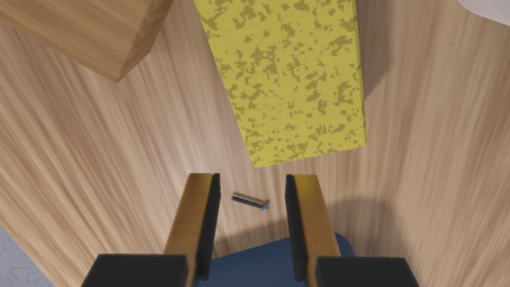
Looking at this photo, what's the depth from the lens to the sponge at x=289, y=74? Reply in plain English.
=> 14.8 centimeters or so.
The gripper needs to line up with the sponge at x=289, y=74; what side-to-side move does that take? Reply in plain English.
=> Should be 1.8 centimeters right.
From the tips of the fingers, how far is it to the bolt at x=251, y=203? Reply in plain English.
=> Estimated at 14.8 centimeters.
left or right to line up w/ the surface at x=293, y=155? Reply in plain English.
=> Easy: right.
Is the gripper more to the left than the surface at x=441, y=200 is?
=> yep
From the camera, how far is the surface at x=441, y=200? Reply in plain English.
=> 24.0 centimeters.
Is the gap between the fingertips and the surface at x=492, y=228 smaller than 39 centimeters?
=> yep
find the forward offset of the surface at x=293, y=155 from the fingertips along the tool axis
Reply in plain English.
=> That'd be 7.0 centimeters.
